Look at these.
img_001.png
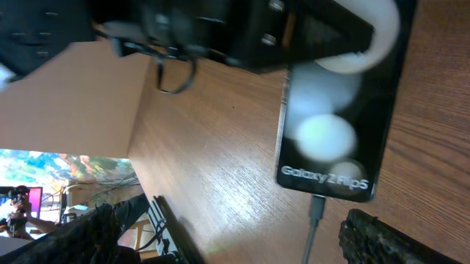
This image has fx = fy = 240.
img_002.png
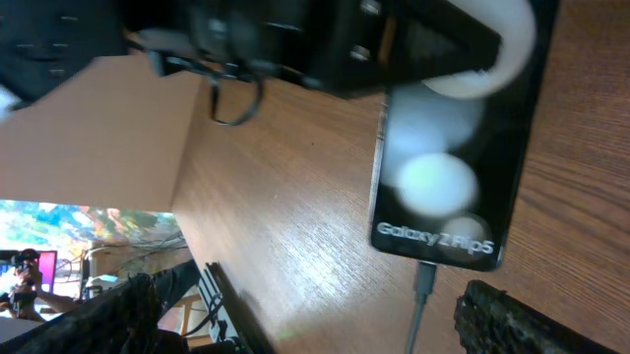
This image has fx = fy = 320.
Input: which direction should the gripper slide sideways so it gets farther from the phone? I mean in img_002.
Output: left
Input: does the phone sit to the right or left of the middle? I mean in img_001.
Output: right
